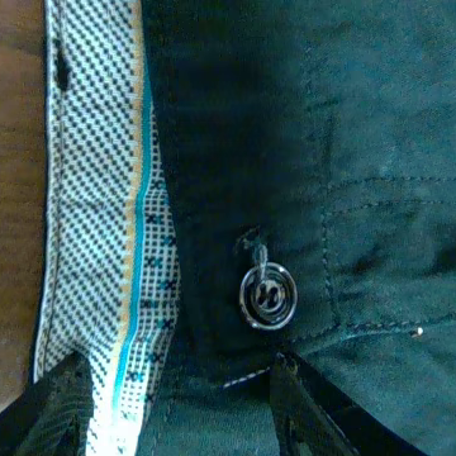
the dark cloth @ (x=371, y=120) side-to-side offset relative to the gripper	Right by 0.054m
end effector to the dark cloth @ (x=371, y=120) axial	0.044m
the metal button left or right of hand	Right
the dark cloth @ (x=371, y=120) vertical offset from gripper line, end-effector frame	Up by 0.049m
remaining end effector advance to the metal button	0.018m
